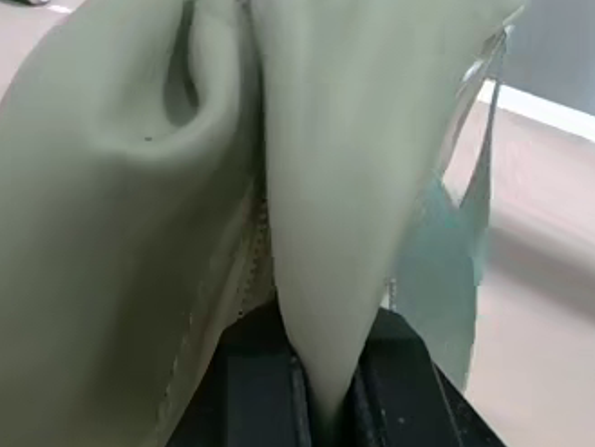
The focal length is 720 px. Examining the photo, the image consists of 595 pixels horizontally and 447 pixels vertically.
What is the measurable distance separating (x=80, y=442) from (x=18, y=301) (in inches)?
0.91

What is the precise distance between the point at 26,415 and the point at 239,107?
0.158 ft

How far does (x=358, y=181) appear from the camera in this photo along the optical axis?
0.077 m

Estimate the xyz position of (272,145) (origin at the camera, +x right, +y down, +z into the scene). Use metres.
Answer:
(-0.003, -0.009, 0.081)

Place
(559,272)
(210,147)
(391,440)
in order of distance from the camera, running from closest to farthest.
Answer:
1. (391,440)
2. (210,147)
3. (559,272)

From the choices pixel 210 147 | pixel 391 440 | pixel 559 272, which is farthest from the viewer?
pixel 559 272

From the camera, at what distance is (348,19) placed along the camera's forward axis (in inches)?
3.62

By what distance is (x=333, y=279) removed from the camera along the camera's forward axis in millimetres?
72

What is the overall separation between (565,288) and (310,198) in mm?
340

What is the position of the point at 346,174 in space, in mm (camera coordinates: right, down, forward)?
(5, -5, 77)

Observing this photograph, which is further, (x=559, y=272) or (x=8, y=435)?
(x=559, y=272)

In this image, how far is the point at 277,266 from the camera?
77 millimetres

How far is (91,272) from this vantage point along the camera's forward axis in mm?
84

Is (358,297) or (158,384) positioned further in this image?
(158,384)

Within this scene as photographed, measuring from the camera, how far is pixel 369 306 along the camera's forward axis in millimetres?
71

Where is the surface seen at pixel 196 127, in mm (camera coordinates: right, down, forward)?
(-12, -11, 83)

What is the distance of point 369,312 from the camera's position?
0.071 metres

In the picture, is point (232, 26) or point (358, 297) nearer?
point (358, 297)

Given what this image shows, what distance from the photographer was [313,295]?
0.072 metres

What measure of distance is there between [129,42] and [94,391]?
4.5 cm

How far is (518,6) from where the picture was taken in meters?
0.109
